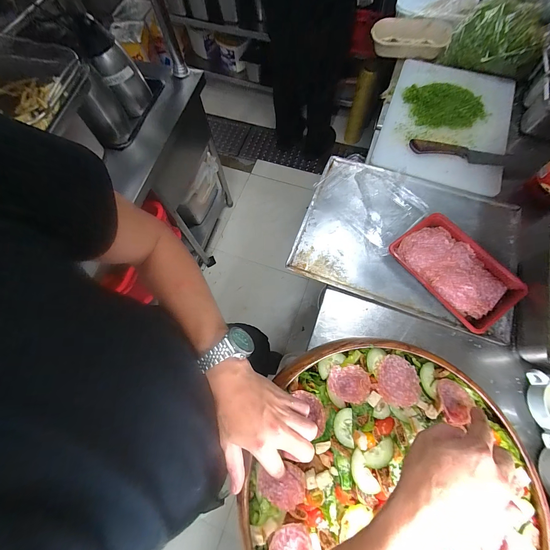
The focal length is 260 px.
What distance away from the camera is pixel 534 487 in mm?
328

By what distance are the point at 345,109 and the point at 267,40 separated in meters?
0.684

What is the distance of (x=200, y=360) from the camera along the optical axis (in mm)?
327

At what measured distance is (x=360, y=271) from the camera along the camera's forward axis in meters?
0.567

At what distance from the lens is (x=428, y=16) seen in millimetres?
809

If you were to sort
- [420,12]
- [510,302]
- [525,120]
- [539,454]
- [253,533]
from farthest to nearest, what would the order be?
[420,12], [525,120], [510,302], [539,454], [253,533]

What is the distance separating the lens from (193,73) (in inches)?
37.39

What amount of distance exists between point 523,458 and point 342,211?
506mm

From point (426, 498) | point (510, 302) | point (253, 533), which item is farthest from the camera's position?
point (510, 302)

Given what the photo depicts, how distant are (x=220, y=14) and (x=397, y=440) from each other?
2.294 metres

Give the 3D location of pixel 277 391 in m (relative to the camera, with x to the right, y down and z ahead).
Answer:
(0.003, 0.150, 0.334)

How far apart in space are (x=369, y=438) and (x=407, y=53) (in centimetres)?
103.9

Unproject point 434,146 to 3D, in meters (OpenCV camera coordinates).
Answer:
(0.390, -0.315, 0.640)

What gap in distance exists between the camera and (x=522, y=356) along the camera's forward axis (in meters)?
0.488

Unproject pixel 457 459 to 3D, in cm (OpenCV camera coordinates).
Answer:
(17.5, 17.7, 25.0)

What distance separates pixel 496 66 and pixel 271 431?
1065 millimetres

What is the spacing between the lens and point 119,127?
35.22 inches

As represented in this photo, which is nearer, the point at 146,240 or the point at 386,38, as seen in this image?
the point at 146,240

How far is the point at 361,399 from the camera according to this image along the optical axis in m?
0.360

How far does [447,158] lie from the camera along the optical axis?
642 mm

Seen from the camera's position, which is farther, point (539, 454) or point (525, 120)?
point (525, 120)

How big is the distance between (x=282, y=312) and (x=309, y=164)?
1.054m

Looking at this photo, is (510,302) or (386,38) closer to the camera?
(510,302)
